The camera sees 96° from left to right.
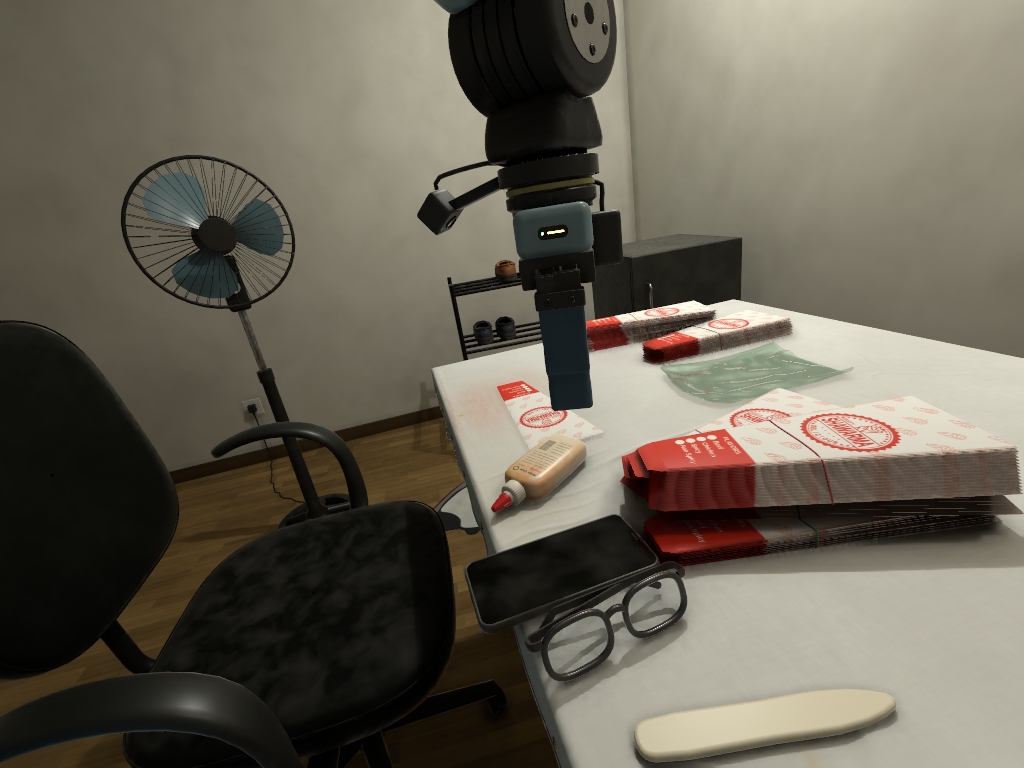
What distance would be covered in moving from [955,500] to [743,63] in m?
1.768

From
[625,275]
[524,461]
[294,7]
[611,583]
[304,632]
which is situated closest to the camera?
[611,583]

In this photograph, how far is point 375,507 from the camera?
39.89 inches

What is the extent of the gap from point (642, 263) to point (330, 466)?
1.686 m

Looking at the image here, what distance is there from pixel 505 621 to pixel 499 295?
2190 millimetres

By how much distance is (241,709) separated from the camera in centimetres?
46.1

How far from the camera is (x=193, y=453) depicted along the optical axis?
2.296 meters

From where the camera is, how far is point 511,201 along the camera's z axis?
313mm

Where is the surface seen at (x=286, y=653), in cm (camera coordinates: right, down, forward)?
(-33.9, 40.6, 69.2)

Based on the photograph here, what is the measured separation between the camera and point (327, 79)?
196.4cm

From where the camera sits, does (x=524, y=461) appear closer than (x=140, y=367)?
Yes

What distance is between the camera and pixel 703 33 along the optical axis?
173.9 cm

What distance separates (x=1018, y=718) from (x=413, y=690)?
0.602 meters

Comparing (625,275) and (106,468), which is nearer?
(106,468)

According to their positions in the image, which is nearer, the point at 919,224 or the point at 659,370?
the point at 659,370

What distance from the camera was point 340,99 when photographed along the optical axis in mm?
1998

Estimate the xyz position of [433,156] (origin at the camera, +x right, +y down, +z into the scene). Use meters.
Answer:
(-0.369, -1.068, 2.161)

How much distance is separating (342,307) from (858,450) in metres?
2.228

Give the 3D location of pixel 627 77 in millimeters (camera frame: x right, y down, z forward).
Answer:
(570, -1514, 2272)

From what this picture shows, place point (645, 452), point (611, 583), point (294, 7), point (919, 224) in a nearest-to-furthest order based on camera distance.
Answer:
point (611, 583) → point (645, 452) → point (919, 224) → point (294, 7)

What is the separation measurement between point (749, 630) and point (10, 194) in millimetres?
2769

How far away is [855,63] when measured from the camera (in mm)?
1249

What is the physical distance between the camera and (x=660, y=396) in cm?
71.9
